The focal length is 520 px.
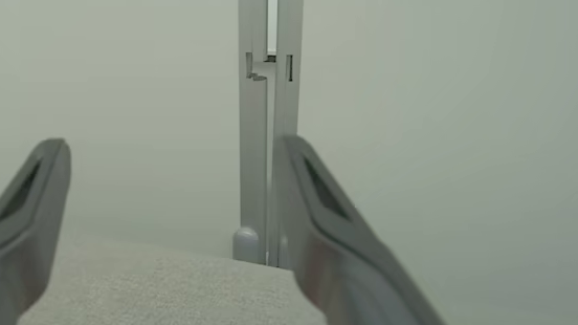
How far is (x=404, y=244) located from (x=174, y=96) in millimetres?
364

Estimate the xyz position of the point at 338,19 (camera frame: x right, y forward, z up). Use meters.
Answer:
(0.060, 0.655, 0.175)

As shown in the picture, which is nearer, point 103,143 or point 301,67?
point 301,67

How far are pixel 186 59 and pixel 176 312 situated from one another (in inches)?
15.80

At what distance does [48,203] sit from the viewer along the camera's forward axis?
8.6cm

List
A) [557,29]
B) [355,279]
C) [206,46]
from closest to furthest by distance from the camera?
1. [355,279]
2. [557,29]
3. [206,46]

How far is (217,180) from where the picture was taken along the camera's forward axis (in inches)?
30.06

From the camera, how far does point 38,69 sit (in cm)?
74.6

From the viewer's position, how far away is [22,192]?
0.085m

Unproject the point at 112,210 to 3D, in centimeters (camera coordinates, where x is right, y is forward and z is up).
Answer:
(-28.4, 81.8, -8.1)

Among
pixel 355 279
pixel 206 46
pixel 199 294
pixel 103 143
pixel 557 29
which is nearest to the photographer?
pixel 355 279

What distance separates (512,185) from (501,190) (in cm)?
1.4

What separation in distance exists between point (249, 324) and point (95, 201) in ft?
1.666

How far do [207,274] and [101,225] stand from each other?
17.15 inches

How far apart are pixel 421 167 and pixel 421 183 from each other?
0.074 ft

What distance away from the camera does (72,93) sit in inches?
29.58

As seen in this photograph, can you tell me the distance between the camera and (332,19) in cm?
65.6

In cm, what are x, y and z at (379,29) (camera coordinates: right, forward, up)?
(10.5, 65.2, 15.9)

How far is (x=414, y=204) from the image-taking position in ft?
2.388

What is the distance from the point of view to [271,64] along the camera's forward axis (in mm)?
691

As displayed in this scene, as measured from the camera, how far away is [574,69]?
63.8 cm

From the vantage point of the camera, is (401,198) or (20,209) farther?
(401,198)

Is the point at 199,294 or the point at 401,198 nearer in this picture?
the point at 199,294
